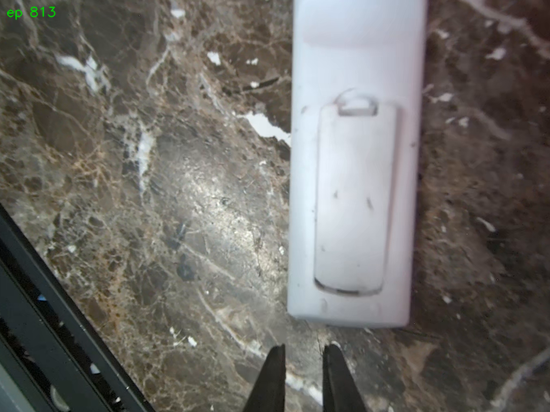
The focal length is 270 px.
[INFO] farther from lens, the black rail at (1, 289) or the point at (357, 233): The black rail at (1, 289).
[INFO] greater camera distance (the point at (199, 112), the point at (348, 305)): The point at (199, 112).
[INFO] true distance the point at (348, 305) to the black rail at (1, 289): 0.192 meters.
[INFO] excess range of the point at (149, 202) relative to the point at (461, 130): 0.037 meters.
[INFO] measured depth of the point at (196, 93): 0.131 meters.
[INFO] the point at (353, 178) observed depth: 0.091 meters.
